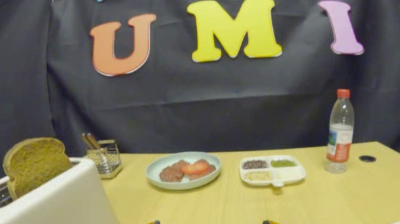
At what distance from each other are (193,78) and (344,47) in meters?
0.655

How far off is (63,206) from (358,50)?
3.472 feet

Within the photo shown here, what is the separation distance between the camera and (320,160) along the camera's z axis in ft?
1.734

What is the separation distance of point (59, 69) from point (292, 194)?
107.9 centimetres

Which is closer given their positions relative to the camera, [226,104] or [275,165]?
[275,165]

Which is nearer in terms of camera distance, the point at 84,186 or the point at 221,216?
the point at 84,186

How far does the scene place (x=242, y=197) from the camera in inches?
15.88

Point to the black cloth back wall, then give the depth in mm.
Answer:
(211, 103), 822 mm

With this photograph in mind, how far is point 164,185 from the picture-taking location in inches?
18.12

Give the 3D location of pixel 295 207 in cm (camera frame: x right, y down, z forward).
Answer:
(17.9, 20.7, 33.1)

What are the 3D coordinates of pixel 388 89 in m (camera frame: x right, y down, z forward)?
(0.825, -0.149, 0.645)

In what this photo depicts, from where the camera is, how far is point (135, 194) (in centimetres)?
45.5

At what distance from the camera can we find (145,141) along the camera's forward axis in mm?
876

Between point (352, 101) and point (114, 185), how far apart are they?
0.952m

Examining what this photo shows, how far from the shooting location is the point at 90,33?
33.48 inches

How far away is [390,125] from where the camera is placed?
2.153 ft

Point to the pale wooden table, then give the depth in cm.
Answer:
(355,201), 29.7 cm

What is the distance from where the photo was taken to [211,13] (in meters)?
0.787

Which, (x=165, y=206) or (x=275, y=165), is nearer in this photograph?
(x=165, y=206)
